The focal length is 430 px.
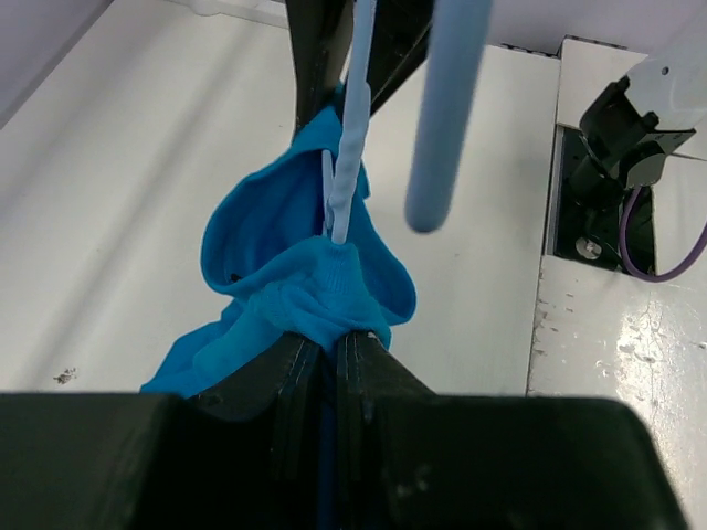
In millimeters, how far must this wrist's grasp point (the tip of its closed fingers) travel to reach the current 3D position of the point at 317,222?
69

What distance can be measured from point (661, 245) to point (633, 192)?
0.232 ft

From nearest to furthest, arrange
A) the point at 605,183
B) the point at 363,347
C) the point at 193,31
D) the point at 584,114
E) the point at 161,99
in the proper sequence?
the point at 363,347 → the point at 584,114 → the point at 605,183 → the point at 161,99 → the point at 193,31

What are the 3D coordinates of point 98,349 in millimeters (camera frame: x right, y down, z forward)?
(-253, 79, 433)

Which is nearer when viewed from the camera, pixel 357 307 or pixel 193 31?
pixel 357 307

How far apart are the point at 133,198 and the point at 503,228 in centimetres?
44.0

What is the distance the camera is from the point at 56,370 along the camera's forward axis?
42.2 centimetres

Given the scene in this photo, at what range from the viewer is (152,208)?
0.508 m

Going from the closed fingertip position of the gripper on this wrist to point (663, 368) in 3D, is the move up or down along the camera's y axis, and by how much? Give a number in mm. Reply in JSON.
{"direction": "down", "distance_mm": 81}

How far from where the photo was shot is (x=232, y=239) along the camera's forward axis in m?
0.209

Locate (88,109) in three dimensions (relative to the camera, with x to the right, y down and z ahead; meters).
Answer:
(-0.350, -0.218, 0.575)

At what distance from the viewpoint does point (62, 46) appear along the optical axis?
633mm

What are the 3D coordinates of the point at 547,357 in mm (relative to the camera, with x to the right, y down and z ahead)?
(202, 87, 436)

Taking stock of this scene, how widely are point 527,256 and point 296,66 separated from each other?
38.4 cm

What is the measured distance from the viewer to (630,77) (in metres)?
0.389

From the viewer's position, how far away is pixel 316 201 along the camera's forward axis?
0.666 feet

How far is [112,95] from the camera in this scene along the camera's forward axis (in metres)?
0.588

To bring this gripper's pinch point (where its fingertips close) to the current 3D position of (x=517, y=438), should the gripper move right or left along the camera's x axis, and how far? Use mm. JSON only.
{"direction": "right", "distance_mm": 18}

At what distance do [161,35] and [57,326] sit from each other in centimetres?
45.9

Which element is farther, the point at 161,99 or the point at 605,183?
the point at 161,99

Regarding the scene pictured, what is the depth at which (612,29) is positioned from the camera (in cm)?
62.9

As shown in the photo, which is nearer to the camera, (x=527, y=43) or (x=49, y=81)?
(x=49, y=81)

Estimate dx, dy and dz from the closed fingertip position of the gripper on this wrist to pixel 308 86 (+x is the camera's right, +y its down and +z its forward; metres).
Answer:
(-0.012, -0.098, 0.039)

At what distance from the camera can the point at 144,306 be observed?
453 mm

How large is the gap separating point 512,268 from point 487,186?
114 millimetres

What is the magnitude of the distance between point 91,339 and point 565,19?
760 millimetres

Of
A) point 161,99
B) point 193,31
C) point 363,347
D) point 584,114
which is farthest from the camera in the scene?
point 193,31
